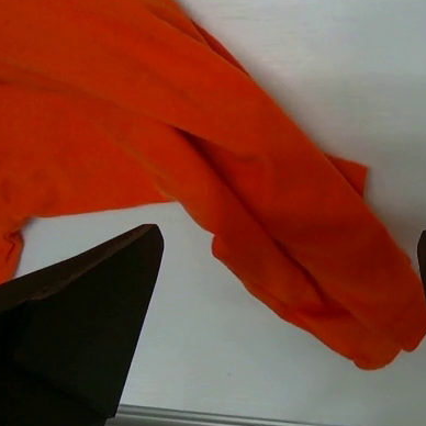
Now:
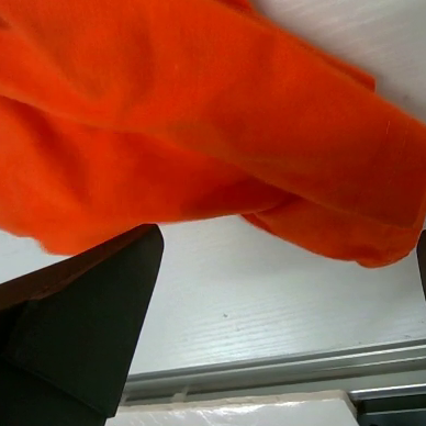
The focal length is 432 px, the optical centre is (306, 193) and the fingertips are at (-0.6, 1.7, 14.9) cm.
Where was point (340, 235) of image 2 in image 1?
[355, 343]
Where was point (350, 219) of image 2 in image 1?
[371, 336]
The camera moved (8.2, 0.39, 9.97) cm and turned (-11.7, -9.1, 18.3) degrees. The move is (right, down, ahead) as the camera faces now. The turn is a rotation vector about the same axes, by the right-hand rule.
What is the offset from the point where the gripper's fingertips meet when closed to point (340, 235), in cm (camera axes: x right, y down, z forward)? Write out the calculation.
Same point in image 1: (355, 343)
Lens distortion: small
Without the rotation = (355, 343) rotated by (11.7, 9.1, -18.3) degrees = (453, 221)
Parallax in x = 453 − 340 = 113 px
Pixels from centre = 453 − 306 = 147 px
Depth = (focal length × move right − pixels from centre × move ahead) / parallax = (432 × 8.2 − 147 × 9.97) / 113 = (3542.4 − 1465.59) / 113 = 2076.81 / 113 = 18.4 cm
Right of the camera = (x − centre x) × depth / focal length = (340 − 306) × 18.4 / 432 = 1.4 cm
Down from the camera = (y − centre y) × depth / focal length = (235 − 193) × 18.4 / 432 = 1.8 cm
From the fingertips = (right, down, depth) − fingertips = (1.4, 1.8, 18.4) − (-0.6, 1.7, 14.9) = (2.0, 0.1, 3.5) cm
Would closing now pinch that exact spot? no
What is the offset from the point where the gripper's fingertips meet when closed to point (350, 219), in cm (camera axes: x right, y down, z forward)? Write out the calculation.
Same point in image 1: (371, 336)
Lens distortion: small
Without the rotation = (371, 336) rotated by (11.7, 9.1, -18.3) degrees = (467, 210)
Parallax in x = 467 − 350 = 117 px
Pixels from centre = 467 − 306 = 161 px
Depth = (focal length × move right − pixels from centre × move ahead) / parallax = (432 × 8.2 − 161 × 9.97) / 117 = (3542.4 − 1605.17) / 117 = 1937.23 / 117 = 16.6 cm
Right of the camera = (x − centre x) × depth / focal length = (350 − 306) × 16.6 / 432 = 1.7 cm
Down from the camera = (y − centre y) × depth / focal length = (219 − 193) × 16.6 / 432 = 1.0 cm
From the fingertips = (right, down, depth) − fingertips = (1.7, 1.0, 16.6) − (-0.6, 1.7, 14.9) = (2.3, -0.7, 1.7) cm
Would closing now pinch that exact spot? no
